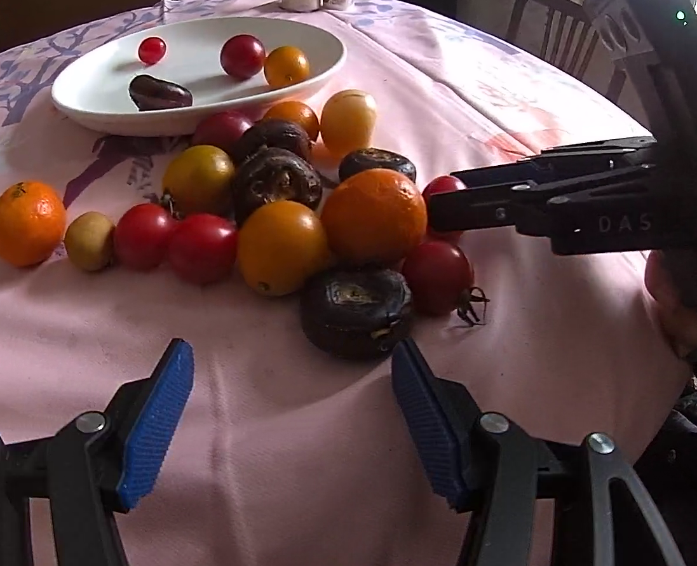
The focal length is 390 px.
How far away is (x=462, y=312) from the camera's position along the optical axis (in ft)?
0.502

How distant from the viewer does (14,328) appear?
0.129 m

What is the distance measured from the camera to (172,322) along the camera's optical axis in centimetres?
14.8

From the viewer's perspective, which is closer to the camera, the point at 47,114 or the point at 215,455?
the point at 215,455

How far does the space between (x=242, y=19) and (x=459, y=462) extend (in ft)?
1.473

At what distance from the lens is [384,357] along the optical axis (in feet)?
0.478

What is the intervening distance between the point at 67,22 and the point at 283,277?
4.287 feet

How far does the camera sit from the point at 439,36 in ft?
1.464

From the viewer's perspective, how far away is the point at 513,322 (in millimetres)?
161

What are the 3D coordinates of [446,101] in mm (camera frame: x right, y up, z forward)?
(91, 156, 312)

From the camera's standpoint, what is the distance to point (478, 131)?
0.279 meters

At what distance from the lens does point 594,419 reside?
12.9 cm

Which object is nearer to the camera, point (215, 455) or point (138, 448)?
point (138, 448)

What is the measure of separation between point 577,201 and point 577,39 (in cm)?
98.9

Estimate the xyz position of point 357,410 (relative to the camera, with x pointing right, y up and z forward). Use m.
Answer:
(0.004, -0.044, 0.131)

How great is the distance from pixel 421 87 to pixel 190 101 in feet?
0.691

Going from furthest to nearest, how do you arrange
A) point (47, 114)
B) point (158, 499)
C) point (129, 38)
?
point (129, 38), point (47, 114), point (158, 499)

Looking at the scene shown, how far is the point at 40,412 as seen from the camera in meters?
0.109

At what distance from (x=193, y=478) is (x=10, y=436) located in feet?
0.256

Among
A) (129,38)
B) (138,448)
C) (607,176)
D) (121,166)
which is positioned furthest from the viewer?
(129,38)

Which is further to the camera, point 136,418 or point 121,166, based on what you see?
point 121,166

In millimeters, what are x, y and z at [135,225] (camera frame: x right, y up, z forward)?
(-93, 24, 151)

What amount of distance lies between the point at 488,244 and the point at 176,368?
15.8 cm
